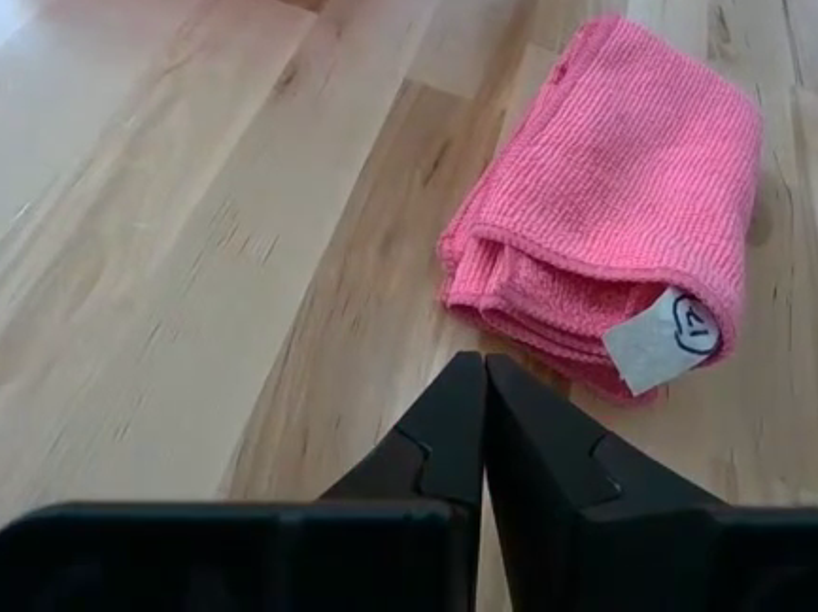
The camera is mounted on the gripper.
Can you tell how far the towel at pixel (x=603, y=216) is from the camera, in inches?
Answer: Roughly 7.3 in from the viewpoint.
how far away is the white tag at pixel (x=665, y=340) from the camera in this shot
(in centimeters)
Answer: Close to 16.9 cm.
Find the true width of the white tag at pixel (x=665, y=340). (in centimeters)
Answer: Probably around 2.0 cm.
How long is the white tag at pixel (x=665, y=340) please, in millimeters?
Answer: I'd guess 29 mm.
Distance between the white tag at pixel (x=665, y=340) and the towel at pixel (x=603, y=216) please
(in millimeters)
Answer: Around 42 mm.
